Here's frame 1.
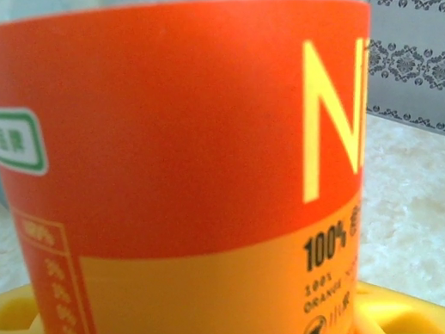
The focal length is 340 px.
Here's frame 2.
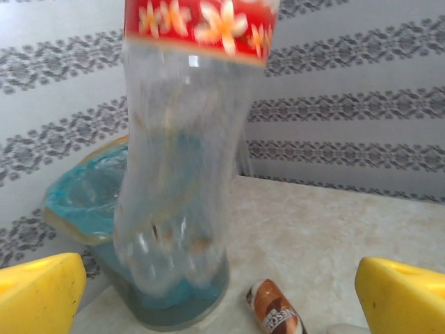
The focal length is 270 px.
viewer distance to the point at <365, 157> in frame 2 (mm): 715
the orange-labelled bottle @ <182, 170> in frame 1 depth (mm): 43
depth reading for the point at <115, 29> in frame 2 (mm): 595
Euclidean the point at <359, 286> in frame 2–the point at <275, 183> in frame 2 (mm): 760
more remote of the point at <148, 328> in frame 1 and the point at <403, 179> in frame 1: point at <403, 179> in frame 1
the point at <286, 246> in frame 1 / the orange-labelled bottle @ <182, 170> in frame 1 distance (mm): 19
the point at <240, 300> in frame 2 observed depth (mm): 503
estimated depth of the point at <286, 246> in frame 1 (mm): 49
